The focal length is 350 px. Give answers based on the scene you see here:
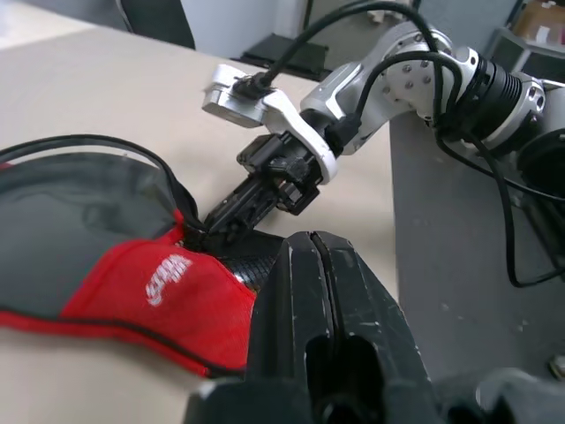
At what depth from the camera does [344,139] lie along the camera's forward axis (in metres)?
0.258

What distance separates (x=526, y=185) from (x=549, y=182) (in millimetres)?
22

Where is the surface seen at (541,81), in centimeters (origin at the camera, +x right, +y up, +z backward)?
(19.7, 10.1, -26.1)

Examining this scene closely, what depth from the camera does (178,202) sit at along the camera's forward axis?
0.295 metres

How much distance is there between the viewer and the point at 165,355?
0.670 ft

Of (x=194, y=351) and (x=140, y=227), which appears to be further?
(x=140, y=227)

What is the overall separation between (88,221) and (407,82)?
0.264 metres

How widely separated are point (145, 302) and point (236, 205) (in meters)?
0.093

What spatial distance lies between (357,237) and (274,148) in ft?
0.444

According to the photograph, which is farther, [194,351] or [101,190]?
[101,190]

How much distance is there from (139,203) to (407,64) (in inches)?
9.25

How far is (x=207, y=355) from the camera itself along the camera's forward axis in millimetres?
200

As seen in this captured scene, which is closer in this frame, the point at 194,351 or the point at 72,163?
the point at 194,351

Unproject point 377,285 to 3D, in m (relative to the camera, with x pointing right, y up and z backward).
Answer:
(0.019, -0.015, -0.071)

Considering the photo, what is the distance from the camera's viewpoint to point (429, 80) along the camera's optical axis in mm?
249

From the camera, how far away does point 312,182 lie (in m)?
0.257

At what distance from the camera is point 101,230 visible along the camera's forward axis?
0.263m

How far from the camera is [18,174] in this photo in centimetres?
28.4

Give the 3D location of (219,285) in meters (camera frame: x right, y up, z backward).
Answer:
(-0.040, -0.045, -0.220)

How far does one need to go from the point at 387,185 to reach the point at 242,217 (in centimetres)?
21.6

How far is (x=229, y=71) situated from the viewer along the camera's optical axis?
22.5 cm
